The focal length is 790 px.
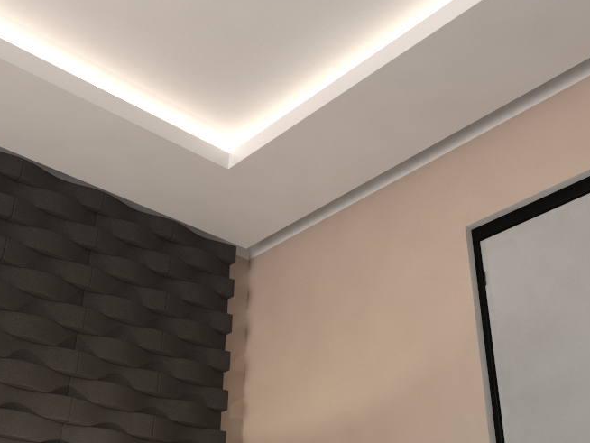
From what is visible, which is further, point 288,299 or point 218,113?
point 288,299

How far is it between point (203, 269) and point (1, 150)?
1114 millimetres

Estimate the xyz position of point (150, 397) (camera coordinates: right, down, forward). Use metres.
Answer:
(-0.65, 0.79, 3.66)

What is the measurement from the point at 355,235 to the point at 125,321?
1.14 m

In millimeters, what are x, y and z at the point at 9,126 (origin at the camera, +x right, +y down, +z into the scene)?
(-1197, -399, 3429)

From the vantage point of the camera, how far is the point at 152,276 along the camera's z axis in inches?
153

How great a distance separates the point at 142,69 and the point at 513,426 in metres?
2.06

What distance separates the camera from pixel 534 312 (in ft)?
9.70

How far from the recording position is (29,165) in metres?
3.63

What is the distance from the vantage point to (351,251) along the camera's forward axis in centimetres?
382

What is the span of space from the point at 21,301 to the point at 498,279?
6.45 feet

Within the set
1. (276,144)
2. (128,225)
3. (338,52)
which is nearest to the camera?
(338,52)

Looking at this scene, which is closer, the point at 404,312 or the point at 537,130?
the point at 537,130

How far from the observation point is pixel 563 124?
3.08 meters

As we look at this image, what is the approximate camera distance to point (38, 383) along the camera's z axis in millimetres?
3280

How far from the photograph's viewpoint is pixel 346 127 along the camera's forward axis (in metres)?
3.39

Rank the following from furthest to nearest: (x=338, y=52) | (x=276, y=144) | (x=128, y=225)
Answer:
1. (x=128, y=225)
2. (x=276, y=144)
3. (x=338, y=52)

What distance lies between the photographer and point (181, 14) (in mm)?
3087

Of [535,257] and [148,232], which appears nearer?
[535,257]

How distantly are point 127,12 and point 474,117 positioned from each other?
1.47m

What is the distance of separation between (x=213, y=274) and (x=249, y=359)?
477mm

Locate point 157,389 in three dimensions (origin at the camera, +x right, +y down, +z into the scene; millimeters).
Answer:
(-619, 757, 3648)

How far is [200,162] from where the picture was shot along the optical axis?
364 cm
